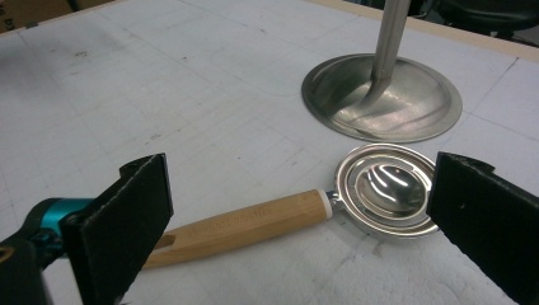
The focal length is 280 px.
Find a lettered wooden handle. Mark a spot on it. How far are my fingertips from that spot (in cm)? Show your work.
Where the fingertips would meet: at (291, 168), depth ≈ 11.2 cm
Lettered wooden handle: at (248, 225), depth ≈ 15.9 cm
Ahead = object depth - fingertip depth = 15.9 - 11.2 = 4.7 cm
Right of the fingertips ≈ -2.1 cm
Down from the fingertips ≈ 3.6 cm
Straight-line distance = √(ahead² + right² + down²) = √(4.7² + (-2.1)² + 3.6²) = 6.3 cm
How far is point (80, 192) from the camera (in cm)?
20.5
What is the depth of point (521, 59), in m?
0.297
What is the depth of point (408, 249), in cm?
16.1
